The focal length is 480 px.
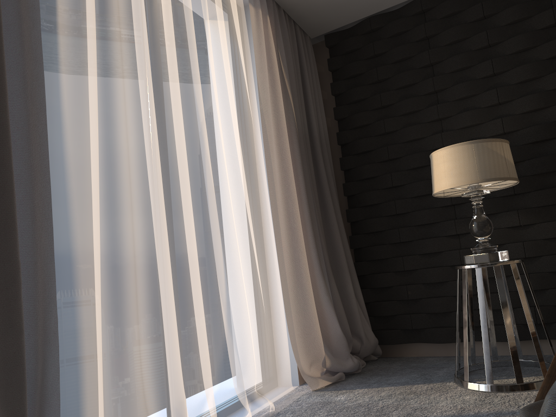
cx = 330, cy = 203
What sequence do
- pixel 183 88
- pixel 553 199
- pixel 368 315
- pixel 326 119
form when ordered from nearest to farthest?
1. pixel 183 88
2. pixel 553 199
3. pixel 368 315
4. pixel 326 119

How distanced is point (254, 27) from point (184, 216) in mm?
1488

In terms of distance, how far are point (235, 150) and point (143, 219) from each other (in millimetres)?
801

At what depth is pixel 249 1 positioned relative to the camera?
2.92 meters

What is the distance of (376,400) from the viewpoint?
2.38 m

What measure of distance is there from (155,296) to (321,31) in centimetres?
265

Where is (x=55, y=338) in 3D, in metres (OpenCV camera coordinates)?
(-0.73, 0.36, 1.27)

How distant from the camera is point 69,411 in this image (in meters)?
1.38

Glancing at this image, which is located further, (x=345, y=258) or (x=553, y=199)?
(x=345, y=258)

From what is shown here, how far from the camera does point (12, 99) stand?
4.21 ft

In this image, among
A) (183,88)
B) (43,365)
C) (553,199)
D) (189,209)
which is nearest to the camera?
(43,365)

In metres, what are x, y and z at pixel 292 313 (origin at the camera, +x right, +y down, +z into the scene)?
(-0.22, 0.63, 2.77)

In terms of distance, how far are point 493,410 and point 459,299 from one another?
0.73 metres

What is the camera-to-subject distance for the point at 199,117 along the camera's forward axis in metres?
2.18

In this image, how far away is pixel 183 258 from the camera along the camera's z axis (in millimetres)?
1936

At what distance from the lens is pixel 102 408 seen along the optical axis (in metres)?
1.46

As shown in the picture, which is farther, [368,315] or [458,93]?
[368,315]

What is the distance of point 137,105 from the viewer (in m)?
1.84

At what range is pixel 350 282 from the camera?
3224 mm

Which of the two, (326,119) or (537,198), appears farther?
(326,119)

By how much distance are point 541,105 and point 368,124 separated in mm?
1182

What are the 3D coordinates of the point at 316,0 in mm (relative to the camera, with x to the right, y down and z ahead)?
(-96, -1399, 3283)

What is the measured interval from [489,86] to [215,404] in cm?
249
